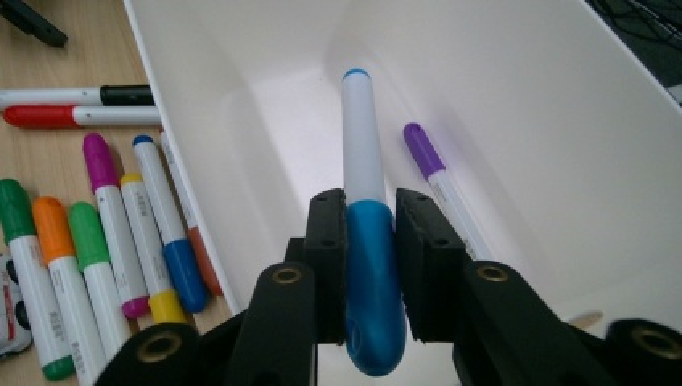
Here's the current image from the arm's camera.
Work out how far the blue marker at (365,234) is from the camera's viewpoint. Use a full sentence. The range from the camera to the blue marker at (365,234) is 3.7 inches.
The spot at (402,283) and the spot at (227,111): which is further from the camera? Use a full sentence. Comparing the spot at (227,111) and the spot at (402,283), the more distant object is the spot at (227,111).
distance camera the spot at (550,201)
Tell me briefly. The depth of the spot at (550,201) is 8.3 inches.
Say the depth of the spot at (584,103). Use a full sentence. The picture puts the spot at (584,103) at a depth of 6.7 inches.
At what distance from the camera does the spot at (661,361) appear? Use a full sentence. Seen from the camera, the spot at (661,361) lies at a depth of 2.0 inches.
